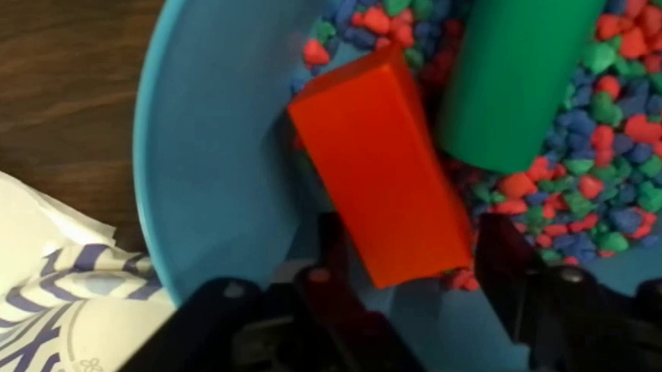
For the blue bowl near x=181, y=138 and the spot at pixel x=395, y=265, which is farther from the camera? Don't guess: give "null" if it isn't shown. the spot at pixel x=395, y=265
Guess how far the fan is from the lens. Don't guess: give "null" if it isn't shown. null
Locate a red rectangular block with one point. Don't guess: give "null" if it isn't shown. x=380, y=168
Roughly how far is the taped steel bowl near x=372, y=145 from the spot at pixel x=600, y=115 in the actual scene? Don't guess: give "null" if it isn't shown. null
For the log: distance between the spot at pixel x=42, y=155 and the spot at pixel x=345, y=162? 12.0 centimetres
Length of the straight line joining the spot at pixel x=59, y=104 and the spot at pixel x=252, y=94? 8.0 centimetres
